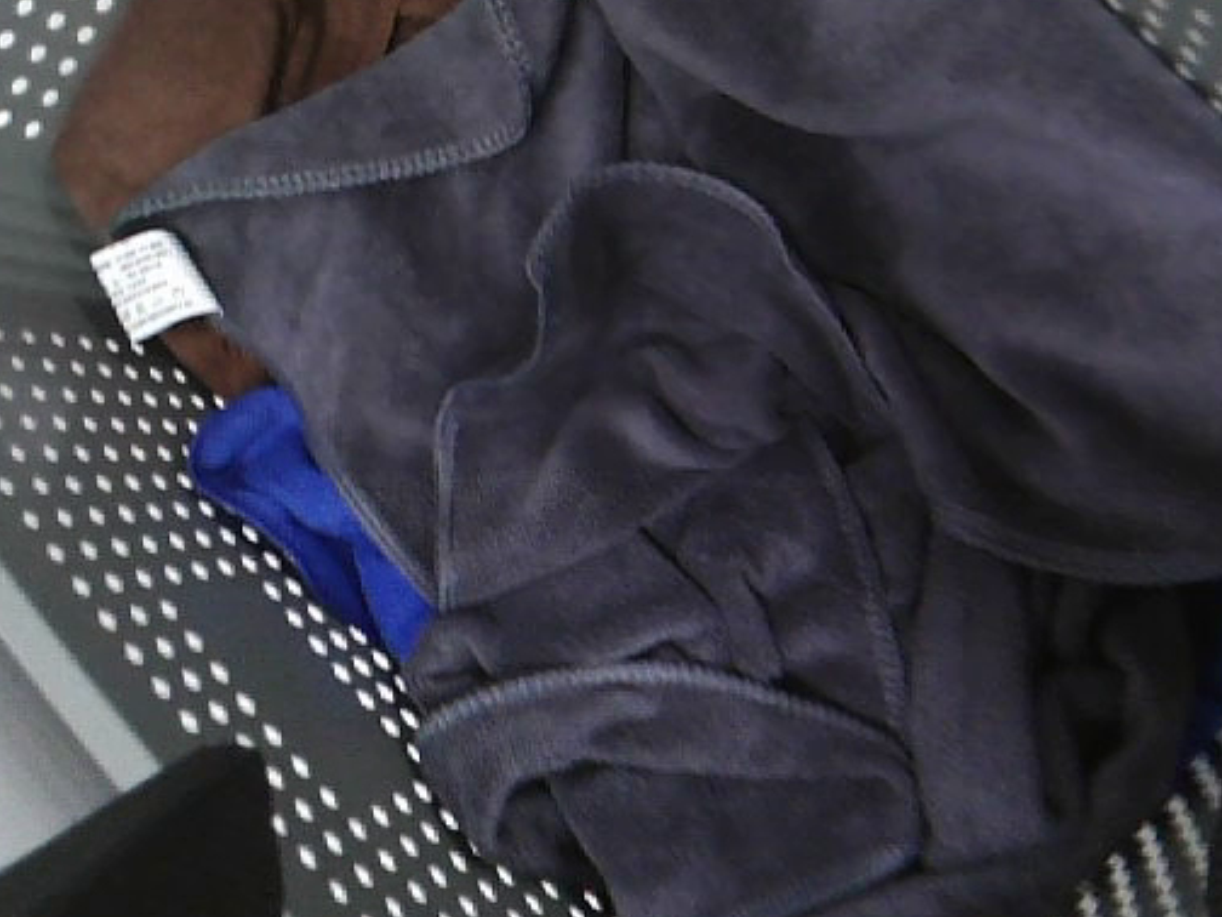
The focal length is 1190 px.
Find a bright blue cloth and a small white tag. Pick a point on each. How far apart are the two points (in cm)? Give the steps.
Bright blue cloth: at (250, 462), depth ≈ 34.7 cm
Small white tag: at (153, 285), depth ≈ 34.4 cm
Offset across the image ≈ 5.7 cm
Depth offset = 34.7 − 34.4 = 0.3 cm
Straight-line distance = √(offset across the image² + depth offset²) = √(5.7² + 0.3²) = 5.7 cm
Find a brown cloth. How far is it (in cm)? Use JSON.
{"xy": [202, 57], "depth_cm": 34.3}
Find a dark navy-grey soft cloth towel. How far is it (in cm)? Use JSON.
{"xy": [801, 360], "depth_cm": 32.6}
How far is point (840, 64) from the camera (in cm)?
28.4
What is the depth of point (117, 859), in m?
0.093
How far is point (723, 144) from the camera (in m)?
0.317
